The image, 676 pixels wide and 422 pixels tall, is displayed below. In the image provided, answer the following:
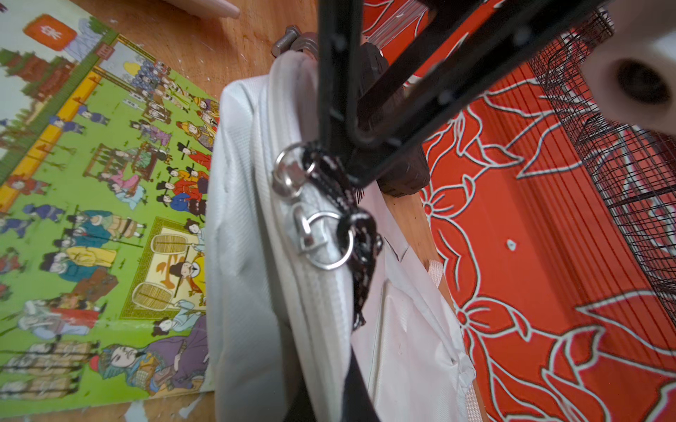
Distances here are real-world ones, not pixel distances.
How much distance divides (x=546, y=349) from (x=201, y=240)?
0.584 meters

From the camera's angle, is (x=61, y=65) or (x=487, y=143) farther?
(x=487, y=143)

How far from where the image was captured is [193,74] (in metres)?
0.197

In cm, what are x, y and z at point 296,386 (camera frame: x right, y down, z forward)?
(-1.0, 5.4, 7.5)

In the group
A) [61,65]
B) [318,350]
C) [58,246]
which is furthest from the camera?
[61,65]

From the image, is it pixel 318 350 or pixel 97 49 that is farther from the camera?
pixel 97 49

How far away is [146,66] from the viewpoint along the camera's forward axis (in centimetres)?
16.3

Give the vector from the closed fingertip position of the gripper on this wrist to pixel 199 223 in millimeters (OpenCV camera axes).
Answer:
(-82, -39, 56)

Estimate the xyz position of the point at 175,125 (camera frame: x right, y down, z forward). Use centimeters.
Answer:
(-10.6, -5.0, 16.3)

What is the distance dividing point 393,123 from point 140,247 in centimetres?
13.7

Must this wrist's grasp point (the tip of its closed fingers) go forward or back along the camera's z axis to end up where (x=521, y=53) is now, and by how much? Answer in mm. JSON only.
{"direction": "back", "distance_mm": 47}

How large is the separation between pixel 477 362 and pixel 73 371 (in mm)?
607

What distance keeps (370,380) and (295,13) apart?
0.470 meters

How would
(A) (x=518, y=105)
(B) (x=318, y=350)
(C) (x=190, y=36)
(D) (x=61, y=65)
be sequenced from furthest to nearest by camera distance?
(A) (x=518, y=105) → (C) (x=190, y=36) → (D) (x=61, y=65) → (B) (x=318, y=350)

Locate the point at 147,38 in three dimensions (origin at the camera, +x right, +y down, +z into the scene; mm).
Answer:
(-136, -116, 176)

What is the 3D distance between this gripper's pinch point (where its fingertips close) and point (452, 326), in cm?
35.0

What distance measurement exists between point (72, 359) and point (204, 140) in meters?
0.131

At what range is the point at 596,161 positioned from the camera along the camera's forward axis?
408 mm

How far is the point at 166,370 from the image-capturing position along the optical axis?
0.117 metres

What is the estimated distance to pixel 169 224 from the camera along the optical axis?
13.7 centimetres

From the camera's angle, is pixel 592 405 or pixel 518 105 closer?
pixel 592 405

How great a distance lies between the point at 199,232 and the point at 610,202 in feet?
1.966

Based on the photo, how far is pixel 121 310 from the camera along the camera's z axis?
4.39 inches

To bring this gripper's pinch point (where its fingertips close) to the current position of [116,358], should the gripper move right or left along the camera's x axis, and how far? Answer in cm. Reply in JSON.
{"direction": "left", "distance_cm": 9.4}

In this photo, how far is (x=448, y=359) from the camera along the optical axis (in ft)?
0.990

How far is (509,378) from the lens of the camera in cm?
44.7

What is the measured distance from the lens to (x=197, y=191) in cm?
15.7
